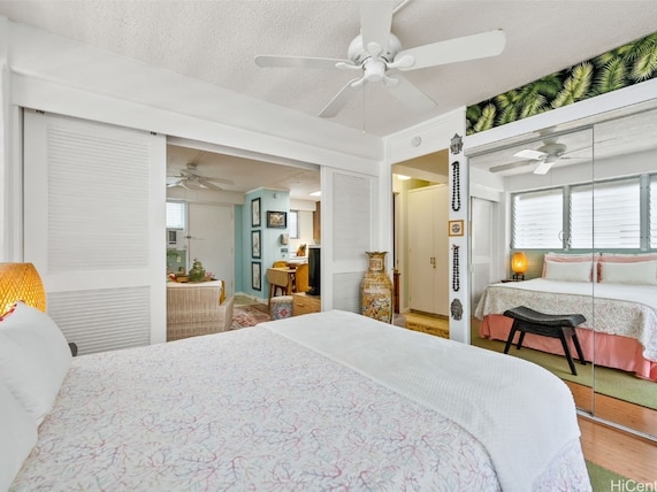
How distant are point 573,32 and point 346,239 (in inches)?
101

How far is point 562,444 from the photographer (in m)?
1.10

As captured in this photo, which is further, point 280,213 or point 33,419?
point 280,213

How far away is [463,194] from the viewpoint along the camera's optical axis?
309 cm

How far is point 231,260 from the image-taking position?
280 inches

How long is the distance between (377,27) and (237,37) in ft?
3.49

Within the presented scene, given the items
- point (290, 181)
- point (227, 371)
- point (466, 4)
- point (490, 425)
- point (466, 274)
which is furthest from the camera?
point (290, 181)

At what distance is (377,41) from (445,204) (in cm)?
357

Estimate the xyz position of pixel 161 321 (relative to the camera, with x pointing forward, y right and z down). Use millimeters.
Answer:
(2563, -1338, 607)

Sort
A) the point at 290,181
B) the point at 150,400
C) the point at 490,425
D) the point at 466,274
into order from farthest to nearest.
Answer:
the point at 290,181
the point at 466,274
the point at 150,400
the point at 490,425

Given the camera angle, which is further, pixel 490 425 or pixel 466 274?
pixel 466 274

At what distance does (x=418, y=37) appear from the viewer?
2010 millimetres

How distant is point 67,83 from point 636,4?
3573 mm

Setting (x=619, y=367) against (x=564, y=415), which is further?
(x=619, y=367)

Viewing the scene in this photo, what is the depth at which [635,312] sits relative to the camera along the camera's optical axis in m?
2.16

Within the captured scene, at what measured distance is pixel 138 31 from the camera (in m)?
2.09

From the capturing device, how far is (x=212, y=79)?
267 cm

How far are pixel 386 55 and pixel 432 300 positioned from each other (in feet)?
13.2

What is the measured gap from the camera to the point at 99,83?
90.1 inches

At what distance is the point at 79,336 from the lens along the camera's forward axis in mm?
2265

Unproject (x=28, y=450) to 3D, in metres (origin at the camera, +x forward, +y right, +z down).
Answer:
(0.82, -0.76, 0.52)

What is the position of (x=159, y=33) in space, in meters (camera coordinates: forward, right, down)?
(2.10, -1.11, -1.40)

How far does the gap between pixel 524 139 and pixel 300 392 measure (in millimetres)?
2753
